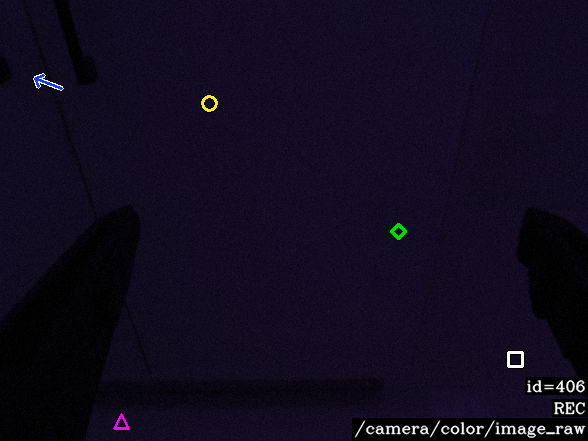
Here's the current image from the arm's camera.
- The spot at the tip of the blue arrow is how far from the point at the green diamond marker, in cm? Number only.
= 39.8
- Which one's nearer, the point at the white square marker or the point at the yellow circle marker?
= point at the yellow circle marker
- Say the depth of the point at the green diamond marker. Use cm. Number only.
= 56.9
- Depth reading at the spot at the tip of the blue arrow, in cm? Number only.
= 46.4
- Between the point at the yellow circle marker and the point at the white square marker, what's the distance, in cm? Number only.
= 69.7
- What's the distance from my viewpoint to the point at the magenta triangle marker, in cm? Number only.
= 80.5
